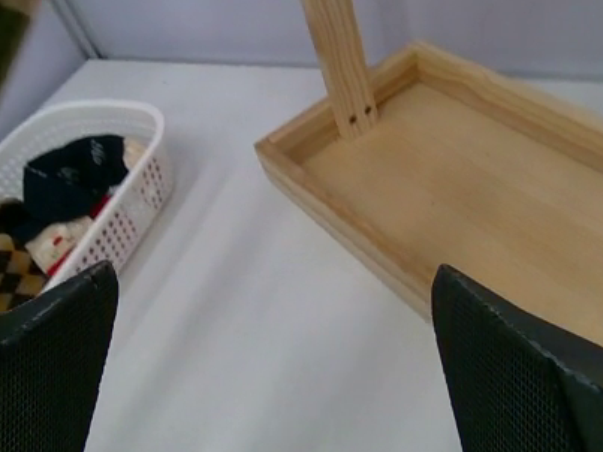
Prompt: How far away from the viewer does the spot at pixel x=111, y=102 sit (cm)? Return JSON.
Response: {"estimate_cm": 70.0}

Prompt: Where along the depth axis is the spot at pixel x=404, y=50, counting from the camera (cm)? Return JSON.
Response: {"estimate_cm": 67.0}

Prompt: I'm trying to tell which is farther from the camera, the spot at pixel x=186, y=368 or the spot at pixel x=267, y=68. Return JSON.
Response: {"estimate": "spot at pixel x=267, y=68"}

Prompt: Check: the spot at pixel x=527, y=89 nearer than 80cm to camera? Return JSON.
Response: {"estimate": true}

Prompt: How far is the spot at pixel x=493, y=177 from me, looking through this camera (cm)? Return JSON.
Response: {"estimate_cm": 57.3}

